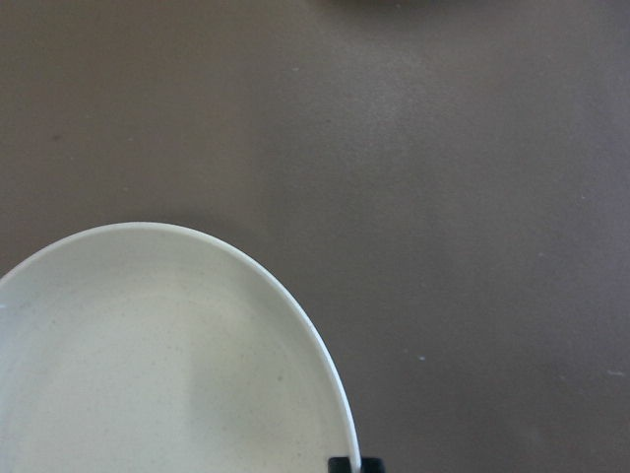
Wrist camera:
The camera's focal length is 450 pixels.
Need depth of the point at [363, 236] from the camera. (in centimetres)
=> The point at [363, 236] sits about 20.6 centimetres away.
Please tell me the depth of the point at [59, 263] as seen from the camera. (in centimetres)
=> Looks like 20.4 centimetres.
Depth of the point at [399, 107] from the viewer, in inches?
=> 8.6 inches, roughly.
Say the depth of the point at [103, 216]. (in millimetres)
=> 234 millimetres.
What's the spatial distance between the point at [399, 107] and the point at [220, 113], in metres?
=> Around 0.092 metres.
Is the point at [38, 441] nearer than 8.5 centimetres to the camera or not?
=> No
